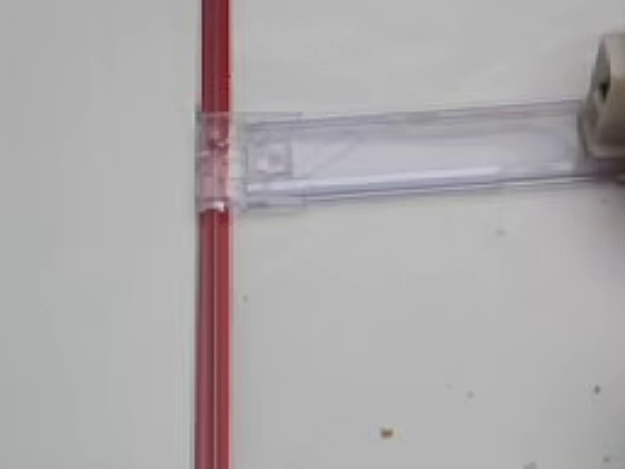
Find the real distance, not the image one, between point column 241, row 54 and point column 395, row 176. Approx. 7.8 centimeters
How far away from the viewer does point column 241, row 195 sit? Approx. 40.1 centimeters
How long would a straight line from point column 587, row 8 to point column 59, row 200 be? Approx. 20.3 centimeters
Estimate the camera's range to point column 103, row 32. Approx. 44.6 centimeters
Find the real distance, not the image one, between point column 27, row 30 and point column 241, row 195. Approx. 11.3 centimeters
I want to know how far point column 241, row 54 is from the camera. Approx. 43.6 centimeters
